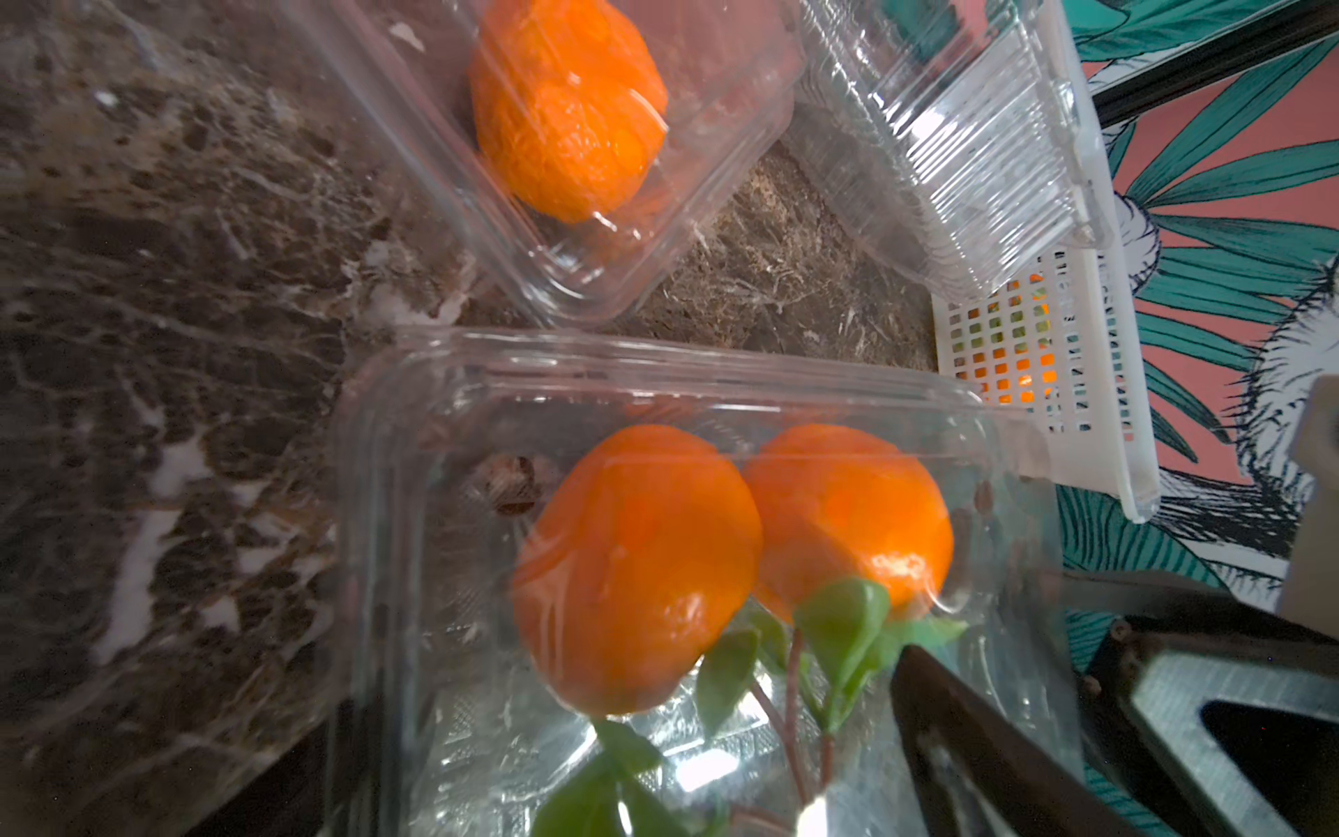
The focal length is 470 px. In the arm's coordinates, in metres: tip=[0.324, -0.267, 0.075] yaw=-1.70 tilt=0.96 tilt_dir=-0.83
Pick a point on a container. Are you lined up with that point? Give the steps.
Container: pixel (476, 754)
Spot straight below the gripper: (524, 624)
Offset right in the image: about -0.011 m
Offset up in the image: about -0.029 m
Image right, in the arm's axes = (cos(yaw), sin(yaw)) = (cos(-1.70), sin(-1.70)) = (-0.129, -0.992)
Image up, in the arm's axes = (-sin(yaw), cos(yaw)) = (0.992, -0.129)
Move = offset right * image right + offset up * image up = -0.011 * (-0.129, -0.992) + (-0.029) * (0.992, -0.129) = (-0.027, 0.015) m
Goal = tip + move = (0.324, -0.267) + (-0.027, 0.015) = (0.297, -0.252) m
Length of the move = sqrt((-0.027)^2 + 0.015^2) = 0.031 m
Lined up (within 0.02 m)? 0.031 >= 0.02, so no
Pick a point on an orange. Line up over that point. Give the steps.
Orange: pixel (565, 77)
Spot straight below the gripper: (524, 624)
Offset right in the image: about -0.018 m (measured in the arm's xy plane; from this camera angle, the point appears right of the landing spot)
Offset up in the image: about 0.133 m
Image right, in the arm's axes = (cos(yaw), sin(yaw)) = (cos(-1.70), sin(-1.70)) = (-0.129, -0.992)
Image up, in the arm's axes = (-sin(yaw), cos(yaw)) = (0.992, -0.129)
Move = offset right * image right + offset up * image up = -0.018 * (-0.129, -0.992) + 0.133 * (0.992, -0.129) = (0.134, 0.001) m
Goal = tip + move = (0.324, -0.267) + (0.134, 0.001) = (0.458, -0.266) m
Length of the move = sqrt(0.134^2 + 0.001^2) = 0.134 m
Lined up before the move (within 0.02 m)? 0.134 >= 0.02, so no
